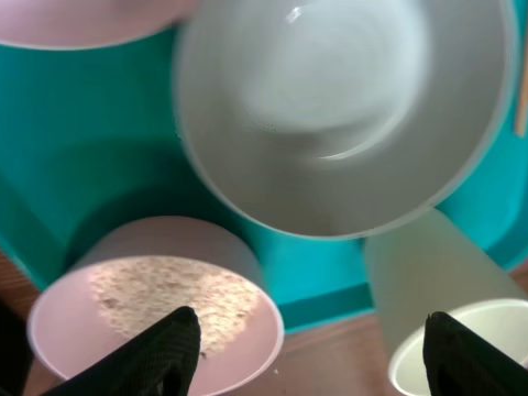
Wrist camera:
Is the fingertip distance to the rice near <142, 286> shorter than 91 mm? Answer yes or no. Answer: no
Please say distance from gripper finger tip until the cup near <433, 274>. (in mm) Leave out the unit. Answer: 94
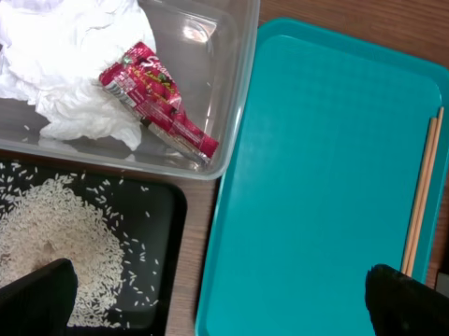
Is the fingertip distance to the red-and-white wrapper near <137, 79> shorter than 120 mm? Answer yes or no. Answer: no
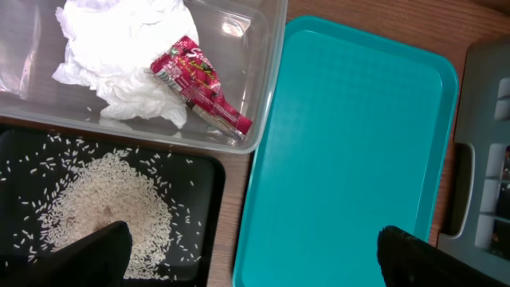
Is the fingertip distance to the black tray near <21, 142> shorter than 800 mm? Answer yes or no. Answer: yes
